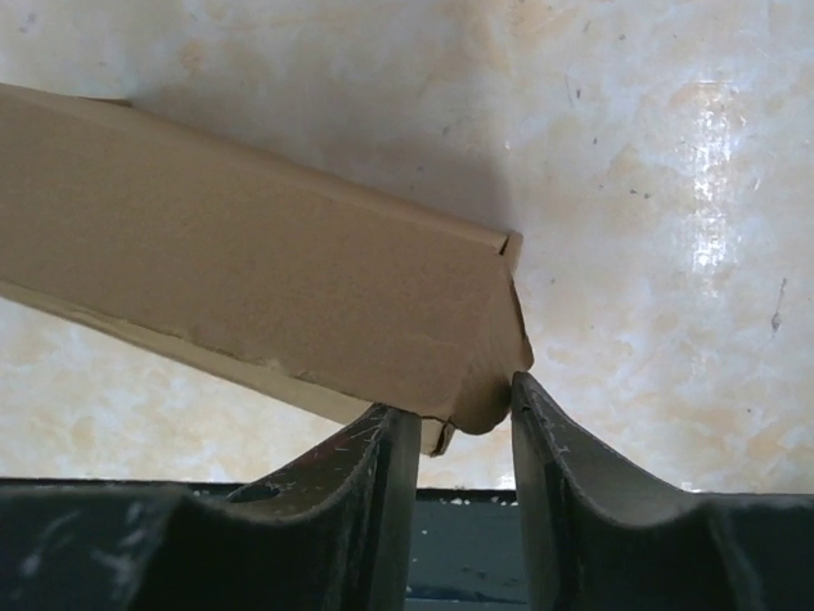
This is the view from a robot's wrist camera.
What's the approach distance from the fingertips to the box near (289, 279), in inches?
Answer: 0.6 inches
Sideways, where's the box compared to the fingertips, in inches?
Answer: Left by 1.8 inches
